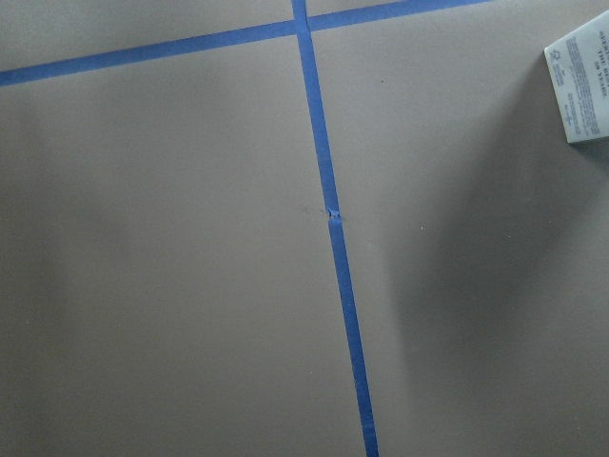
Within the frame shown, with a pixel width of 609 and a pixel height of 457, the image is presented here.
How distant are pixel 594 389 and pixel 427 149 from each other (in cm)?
22.8

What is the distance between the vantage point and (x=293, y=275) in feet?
1.078

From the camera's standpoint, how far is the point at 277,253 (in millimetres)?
327

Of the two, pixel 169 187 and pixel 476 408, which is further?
pixel 476 408

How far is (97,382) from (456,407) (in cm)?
27.5

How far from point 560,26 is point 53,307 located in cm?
42.1

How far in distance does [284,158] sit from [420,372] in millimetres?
192

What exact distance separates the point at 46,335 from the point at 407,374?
0.275 metres

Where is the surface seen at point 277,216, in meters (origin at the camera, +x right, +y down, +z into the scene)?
(-0.020, -0.010, 0.324)

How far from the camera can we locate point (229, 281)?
1.077 ft

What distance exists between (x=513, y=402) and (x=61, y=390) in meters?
0.347

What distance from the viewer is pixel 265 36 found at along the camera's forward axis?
1.020 feet

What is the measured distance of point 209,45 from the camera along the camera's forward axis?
0.311 meters

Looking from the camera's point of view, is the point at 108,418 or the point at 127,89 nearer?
the point at 127,89

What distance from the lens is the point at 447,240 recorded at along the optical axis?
1.074 ft

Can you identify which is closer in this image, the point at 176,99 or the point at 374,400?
the point at 176,99

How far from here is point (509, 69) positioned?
314 millimetres

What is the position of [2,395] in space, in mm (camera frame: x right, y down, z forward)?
(-231, 126, 336)

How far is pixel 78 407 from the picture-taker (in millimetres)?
337

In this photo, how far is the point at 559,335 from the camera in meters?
0.336

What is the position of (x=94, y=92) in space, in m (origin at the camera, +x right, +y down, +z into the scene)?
(-0.149, -0.098, 0.313)
